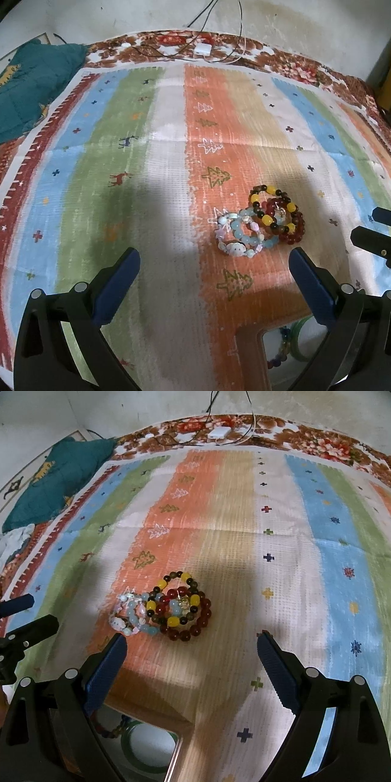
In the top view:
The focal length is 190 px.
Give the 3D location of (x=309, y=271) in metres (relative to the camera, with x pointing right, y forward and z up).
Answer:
(0.057, 0.075, -0.039)

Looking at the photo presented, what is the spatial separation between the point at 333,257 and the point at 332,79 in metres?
1.015

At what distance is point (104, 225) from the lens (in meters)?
0.214

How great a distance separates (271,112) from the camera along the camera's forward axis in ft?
1.317

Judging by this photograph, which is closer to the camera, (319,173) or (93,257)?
(93,257)

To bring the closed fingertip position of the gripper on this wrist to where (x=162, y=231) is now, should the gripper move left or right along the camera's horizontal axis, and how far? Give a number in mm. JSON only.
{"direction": "left", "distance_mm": 53}

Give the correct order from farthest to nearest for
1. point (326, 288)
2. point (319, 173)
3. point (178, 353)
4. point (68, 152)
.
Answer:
point (319, 173) → point (68, 152) → point (178, 353) → point (326, 288)

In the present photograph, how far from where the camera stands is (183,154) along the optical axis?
0.291 m

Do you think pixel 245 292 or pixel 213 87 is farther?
pixel 213 87

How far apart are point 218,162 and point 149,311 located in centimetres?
23.2

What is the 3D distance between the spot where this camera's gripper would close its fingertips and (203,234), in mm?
93

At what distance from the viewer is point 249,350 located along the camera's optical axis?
118mm

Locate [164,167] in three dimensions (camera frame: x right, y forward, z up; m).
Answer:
(-0.047, 0.273, 0.043)

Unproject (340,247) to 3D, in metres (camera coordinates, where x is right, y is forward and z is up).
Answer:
(0.226, 0.215, -0.082)

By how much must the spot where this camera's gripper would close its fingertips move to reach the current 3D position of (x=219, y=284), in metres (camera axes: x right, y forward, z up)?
(0.012, 0.059, -0.062)

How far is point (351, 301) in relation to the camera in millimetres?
45

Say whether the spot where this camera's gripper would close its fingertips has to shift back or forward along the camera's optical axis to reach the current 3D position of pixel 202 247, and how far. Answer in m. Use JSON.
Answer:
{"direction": "forward", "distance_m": 0.082}

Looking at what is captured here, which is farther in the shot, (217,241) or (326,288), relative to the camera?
(217,241)

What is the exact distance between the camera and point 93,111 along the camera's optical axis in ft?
1.148

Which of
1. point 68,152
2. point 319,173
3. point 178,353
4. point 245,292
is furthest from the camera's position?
point 319,173

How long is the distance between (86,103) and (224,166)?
0.393m

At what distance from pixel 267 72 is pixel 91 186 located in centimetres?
72.2

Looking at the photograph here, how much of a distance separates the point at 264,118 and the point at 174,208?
1.002ft

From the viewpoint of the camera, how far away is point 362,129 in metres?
0.489

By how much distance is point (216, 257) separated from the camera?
206mm

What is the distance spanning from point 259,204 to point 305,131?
0.280 meters

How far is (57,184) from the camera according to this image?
0.240 meters
